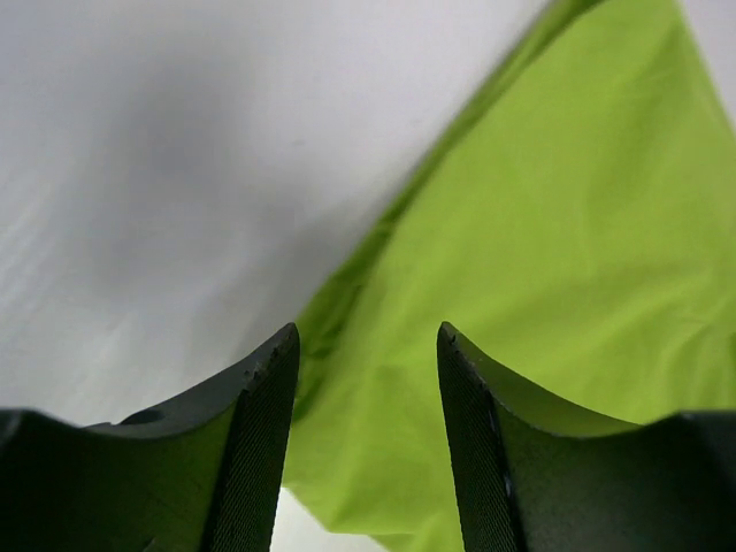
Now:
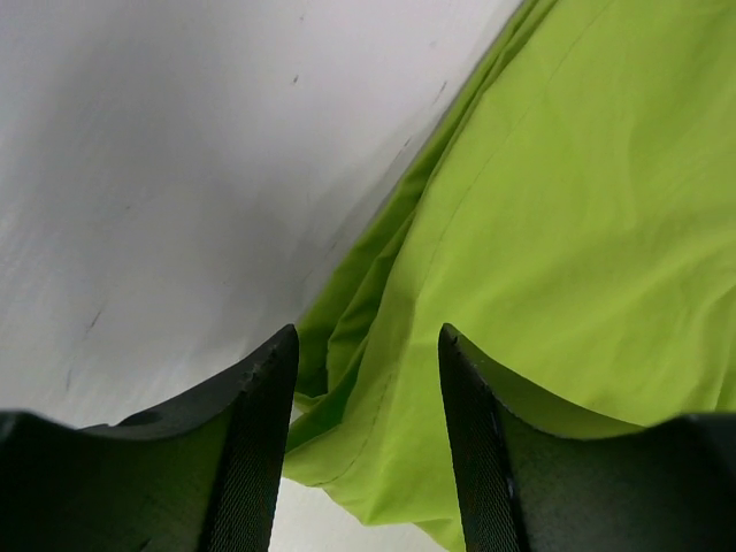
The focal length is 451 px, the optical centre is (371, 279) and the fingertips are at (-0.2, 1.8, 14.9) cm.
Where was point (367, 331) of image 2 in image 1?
[338, 349]
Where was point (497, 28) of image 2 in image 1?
[463, 106]
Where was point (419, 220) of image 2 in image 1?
[387, 257]
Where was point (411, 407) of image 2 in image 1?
[373, 423]
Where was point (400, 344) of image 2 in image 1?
[367, 364]
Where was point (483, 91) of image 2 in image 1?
[450, 149]
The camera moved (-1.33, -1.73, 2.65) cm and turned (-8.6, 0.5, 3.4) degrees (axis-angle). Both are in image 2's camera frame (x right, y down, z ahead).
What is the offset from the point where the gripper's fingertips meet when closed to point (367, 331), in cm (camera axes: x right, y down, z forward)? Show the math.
Same point in image 1: (338, 349)
Lens distortion: small
Without the rotation = (338, 349) rotated by (8.6, -0.5, -3.4) degrees = (337, 283)
Parallax in y = 283 - 331 = -48 px
Pixels from centre = 283 - 279 = 4 px
Depth = (focal length * move down - pixels from centre * move ahead) / parallax = (451 * (-1.73) - 4 * 2.65) / (-48) = (-780.23 - 10.6) / (-48) = -790.83 / (-48) = 16.5 cm
Right of the camera = (x - centre x) * depth / focal length = (367 - 371) * 16.5 / 451 = -0.1 cm
Down from the camera = (y - centre y) * depth / focal length = (331 - 279) * 16.5 / 451 = 1.9 cm
Offset = (right, down, depth) - fingertips = (-0.1, 1.9, 16.5) - (-0.2, 1.8, 14.9) = (0.1, 0.1, 1.6) cm
Is that point where the fingertips would close? maybe
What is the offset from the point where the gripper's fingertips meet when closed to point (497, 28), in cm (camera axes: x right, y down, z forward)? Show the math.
Same point in image 1: (463, 106)
Lens distortion: small
Without the rotation = (463, 106) rotated by (8.6, -0.5, -3.4) degrees = (452, 18)
Parallax in x = 452 - 497 = -45 px
Pixels from centre = 452 - 371 = 81 px
Depth = (focal length * move right - pixels from centre * move ahead) / parallax = (451 * (-1.33) - 81 * 2.65) / (-45) = (-599.83 - 214.65) / (-45) = -814.48 / (-45) = 18.1 cm
Right of the camera = (x - centre x) * depth / focal length = (497 - 371) * 18.1 / 451 = 5.1 cm
Down from the camera = (y - centre y) * depth / focal length = (28 - 279) * 18.1 / 451 = -10.1 cm
Offset = (right, down, depth) - fingertips = (5.1, -10.1, 18.1) - (-0.2, 1.8, 14.9) = (5.3, -11.9, 3.2) cm
Is that point where the fingertips would close? no
